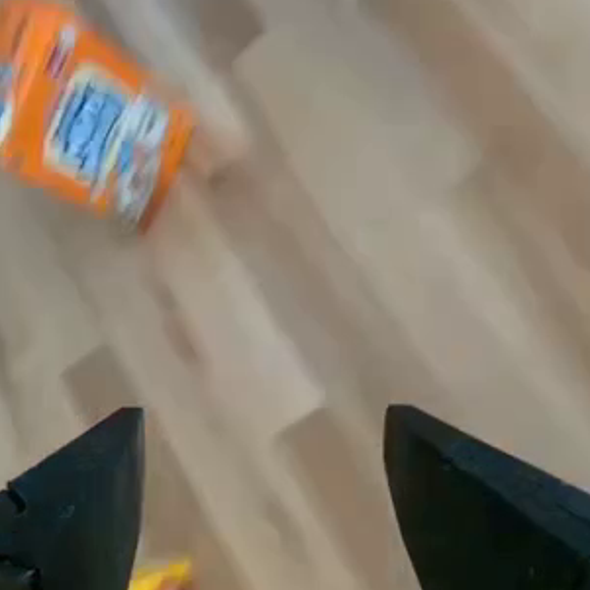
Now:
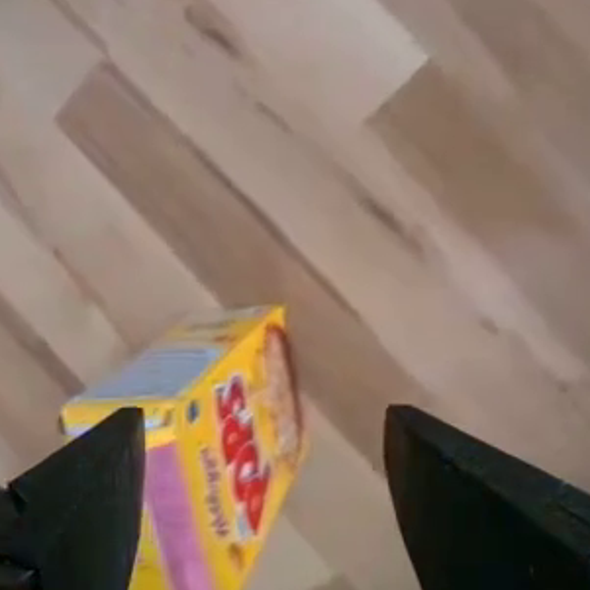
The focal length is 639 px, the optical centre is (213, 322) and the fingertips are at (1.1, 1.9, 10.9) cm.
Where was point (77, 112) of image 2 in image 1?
[77, 373]
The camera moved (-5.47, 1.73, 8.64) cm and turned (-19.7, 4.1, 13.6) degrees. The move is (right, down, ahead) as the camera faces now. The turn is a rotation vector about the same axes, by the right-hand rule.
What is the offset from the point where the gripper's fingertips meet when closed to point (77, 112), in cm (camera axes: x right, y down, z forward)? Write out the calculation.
Match in image 1: (77, 373)
Lens distortion: small
Without the rotation = (77, 373) rotated by (19.7, -4.1, -13.6) degrees = (14, 188)
Shift in y = 188 - 112 = 76 px
Pixels from centre = 188 - 322 = -134 px
Depth = (focal length * move down - pixels from centre * move ahead) / shift = (639 * 1.73 - (-134) * 8.64) / 76 = (1105.47 - (-1157.76)) / 76 = 2263.23 / 76 = 29.8 cm
Right of the camera = (x - centre x) * depth / focal length = (77 - 213) * 29.8 / 639 = -6.3 cm
Down from the camera = (y - centre y) * depth / focal length = (112 - 322) * 29.8 / 639 = -9.8 cm
Offset = (right, down, depth) - fingertips = (-6.3, -9.8, 29.8) - (1.1, 1.9, 10.9) = (-7.4, -11.7, 18.9) cm
Would the fingertips close on that exact spot? no
